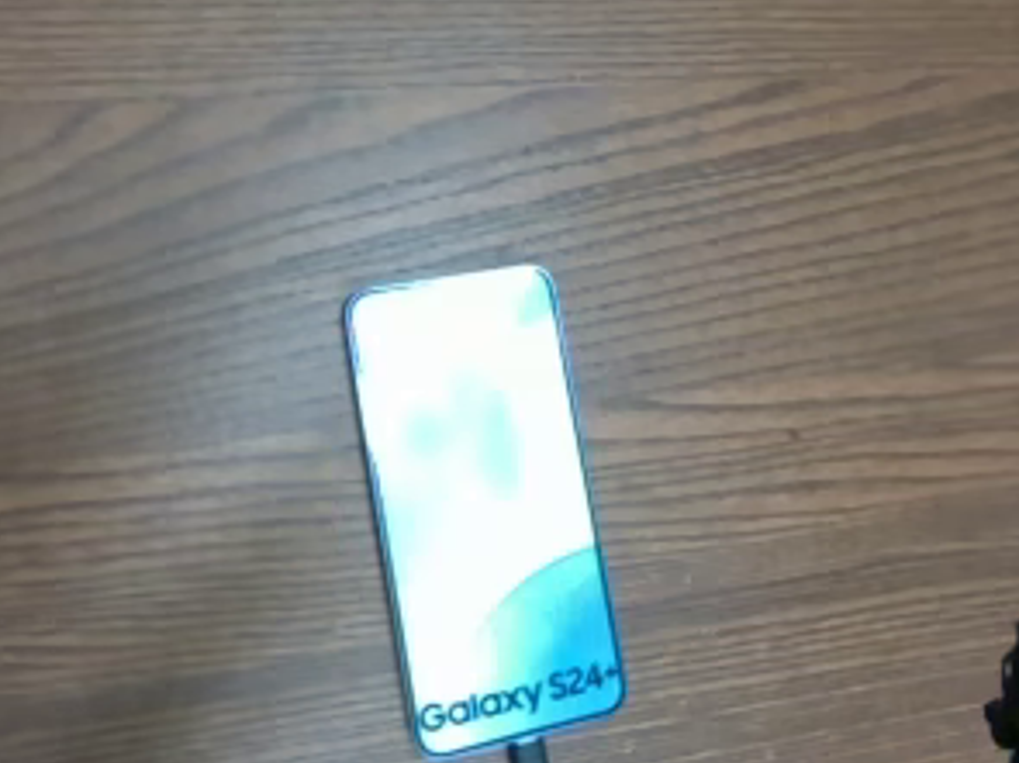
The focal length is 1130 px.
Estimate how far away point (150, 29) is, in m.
0.39
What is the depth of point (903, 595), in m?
0.43
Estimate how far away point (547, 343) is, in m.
0.40
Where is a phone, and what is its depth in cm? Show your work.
Location: (471, 426)
Edge pixels: (448, 276), (522, 736)
Size in pixels = √((522 - 448)² + (736 - 276)²) = 466 px
Physical size ≈ 15.7 cm
Depth = focal length × physical size / size in pixels = 1130 × 15.7 / 466 = 38.1 cm
